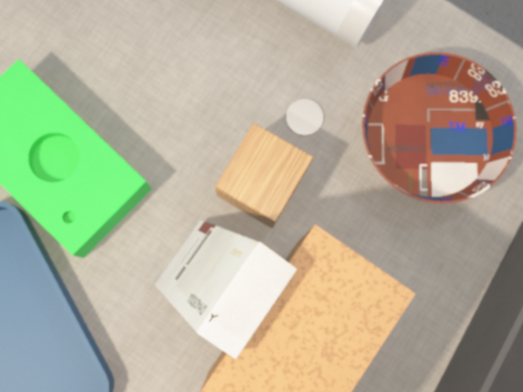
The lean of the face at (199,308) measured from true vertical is 18 deg.
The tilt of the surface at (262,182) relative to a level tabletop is 0 deg.
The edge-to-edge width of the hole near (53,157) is 3.1 cm.
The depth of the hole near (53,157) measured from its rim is 1.1 cm.
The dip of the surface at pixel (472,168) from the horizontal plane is 0 deg.
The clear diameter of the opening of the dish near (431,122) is 9.5 cm.
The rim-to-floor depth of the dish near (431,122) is 2.3 cm.
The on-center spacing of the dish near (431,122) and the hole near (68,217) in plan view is 23.8 cm.
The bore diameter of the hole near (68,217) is 0.8 cm.
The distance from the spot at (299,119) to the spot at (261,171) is 6.4 cm.
